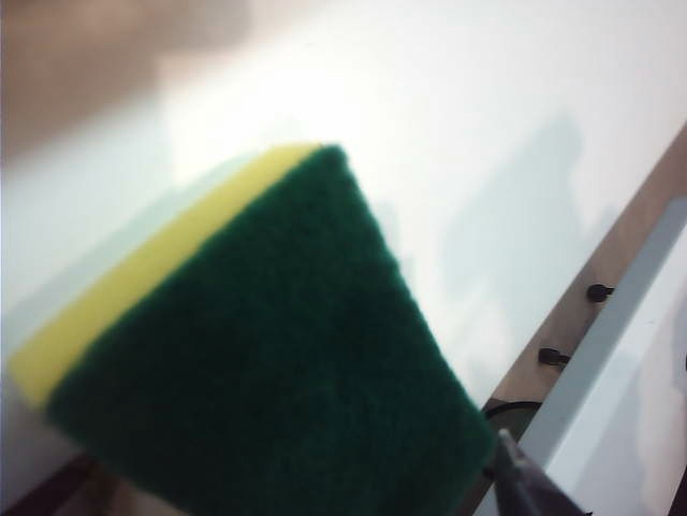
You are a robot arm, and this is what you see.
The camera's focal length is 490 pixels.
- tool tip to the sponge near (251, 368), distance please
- Roughly 2.0 cm.
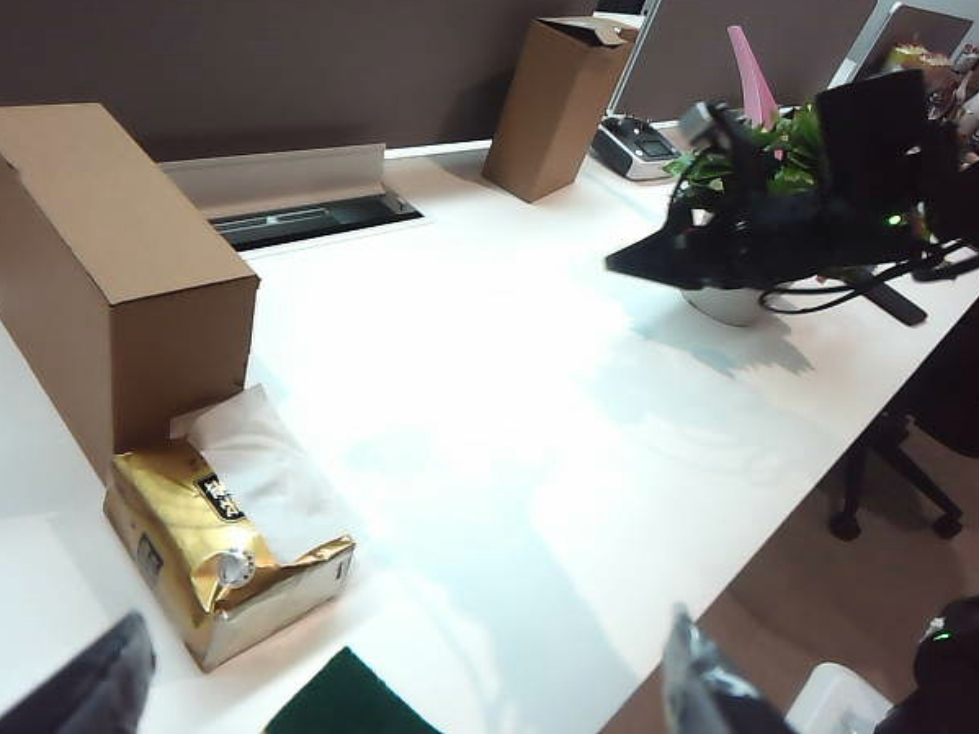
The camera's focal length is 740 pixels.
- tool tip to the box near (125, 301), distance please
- Roughly 37.3 cm.
